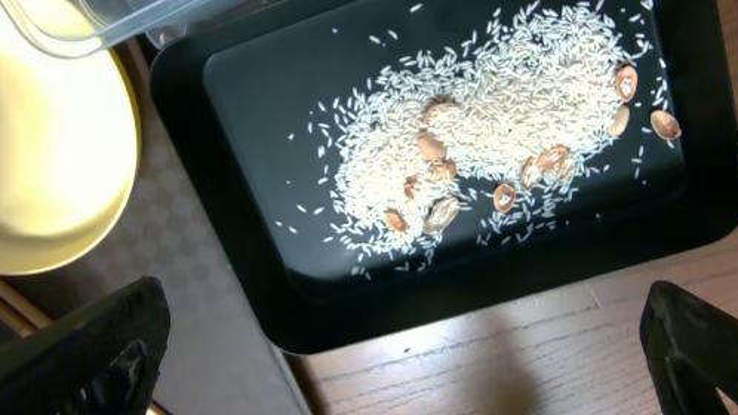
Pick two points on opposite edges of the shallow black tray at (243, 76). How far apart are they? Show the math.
Real size ≈ 27.8 cm
Opposite edges: (195, 187), (720, 39)
Size in pixels = √((720 - 195)² + (187 - 39)²) = 545 px
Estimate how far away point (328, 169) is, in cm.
28.7
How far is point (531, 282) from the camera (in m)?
0.28
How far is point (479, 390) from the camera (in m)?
0.33
